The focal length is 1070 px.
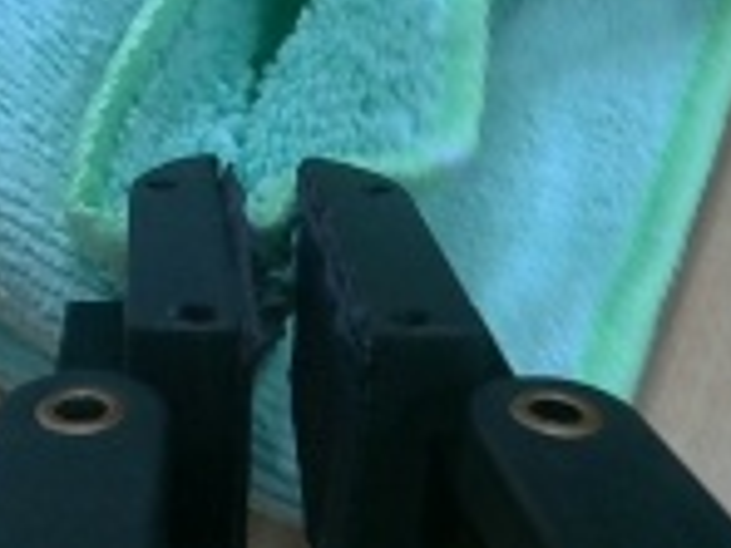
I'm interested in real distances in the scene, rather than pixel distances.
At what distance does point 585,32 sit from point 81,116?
0.077 m

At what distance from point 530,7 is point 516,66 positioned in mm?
14

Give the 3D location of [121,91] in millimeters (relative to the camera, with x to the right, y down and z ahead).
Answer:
(-24, -18, 101)

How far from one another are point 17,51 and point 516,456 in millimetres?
66

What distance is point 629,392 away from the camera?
137mm

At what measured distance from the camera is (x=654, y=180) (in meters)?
0.153

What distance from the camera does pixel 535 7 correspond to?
0.153m

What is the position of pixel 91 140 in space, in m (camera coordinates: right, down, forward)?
(-0.026, -0.013, 0.098)

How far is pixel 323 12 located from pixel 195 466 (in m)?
0.056

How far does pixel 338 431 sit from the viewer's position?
82 millimetres

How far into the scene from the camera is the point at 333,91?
11.0cm

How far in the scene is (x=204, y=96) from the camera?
0.110 m

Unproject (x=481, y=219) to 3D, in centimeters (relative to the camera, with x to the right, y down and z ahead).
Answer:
(1.4, -0.7, 13.7)

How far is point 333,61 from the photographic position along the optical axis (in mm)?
111

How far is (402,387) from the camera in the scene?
7.5 cm

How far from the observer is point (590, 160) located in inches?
5.76

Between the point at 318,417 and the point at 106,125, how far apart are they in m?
0.035

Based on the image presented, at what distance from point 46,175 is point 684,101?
9.8 centimetres
